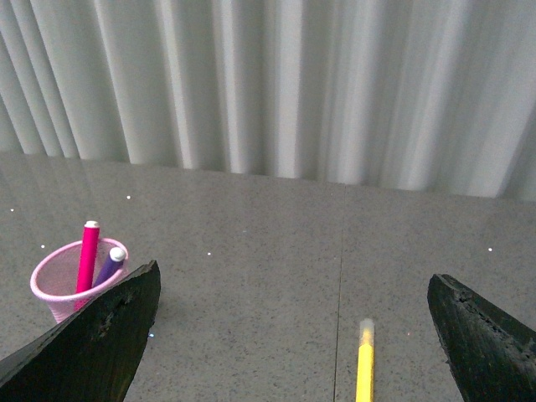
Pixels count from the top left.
<question>Can you tell me how I should move the hand, sideways, vertically and forward or back, to get to the cup at x=51, y=286, in centimeters? Just the number. Positive means right and down and forward.</question>
<answer>-22.3, 16.4, 16.7</answer>
